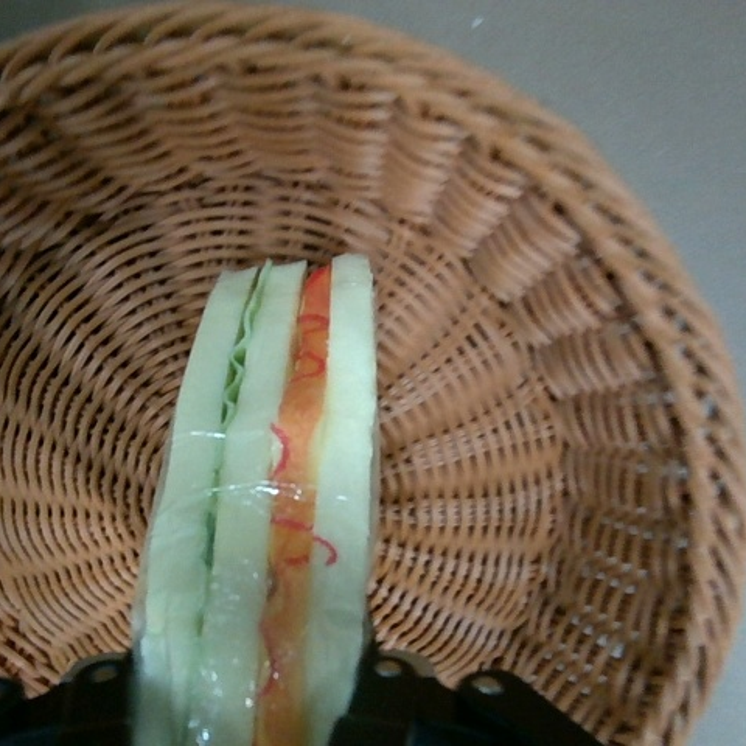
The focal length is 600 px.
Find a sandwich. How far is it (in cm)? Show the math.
Pixel: (264, 513)
Edges: (158, 492), (376, 511)
Size in pixels = √((376 - 158)² + (511 - 492)²) = 219 px
True size ≈ 4.8 cm
Depth = focal length × true size / size in pixels = 600 × 4.8 / 219 = 13.2 cm
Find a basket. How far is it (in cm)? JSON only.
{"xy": [541, 358], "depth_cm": 19.7}
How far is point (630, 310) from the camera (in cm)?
16.7
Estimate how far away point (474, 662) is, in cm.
22.3
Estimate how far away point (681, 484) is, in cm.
17.6
